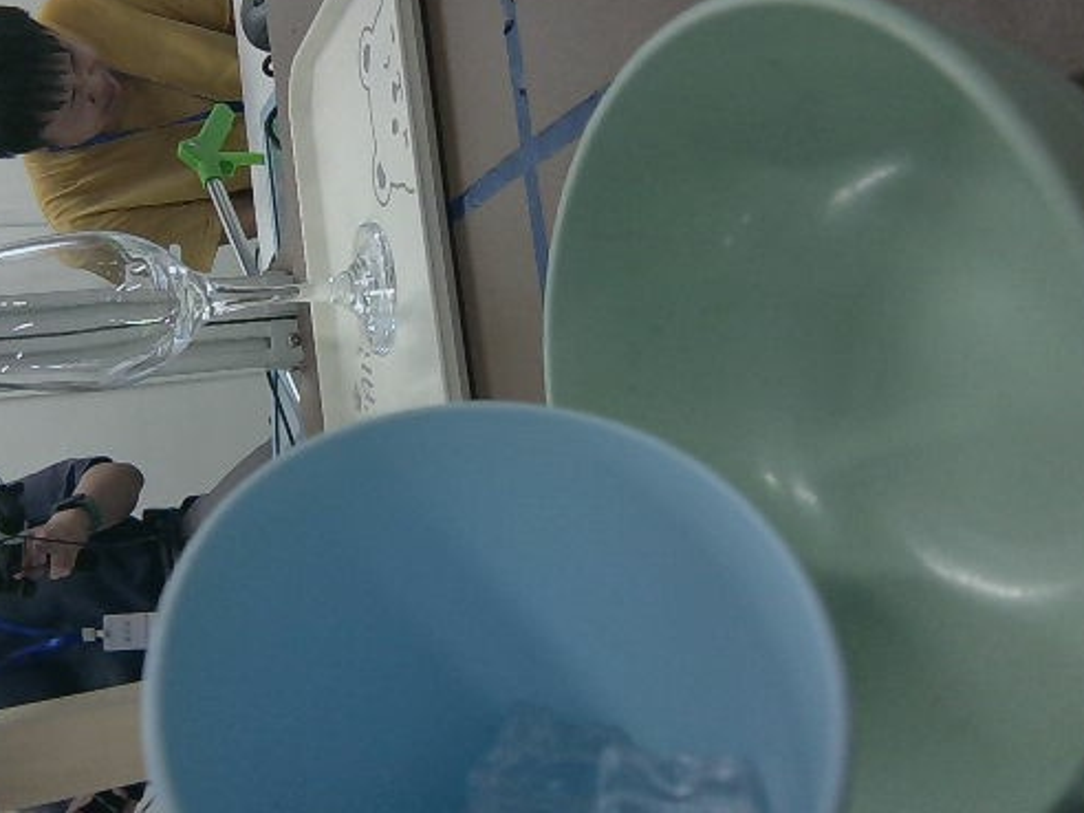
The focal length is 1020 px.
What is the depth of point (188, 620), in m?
0.166
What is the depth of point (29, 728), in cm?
117.4
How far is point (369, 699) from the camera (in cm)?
18.5
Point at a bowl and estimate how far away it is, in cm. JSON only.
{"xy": [443, 569], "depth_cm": 18.9}
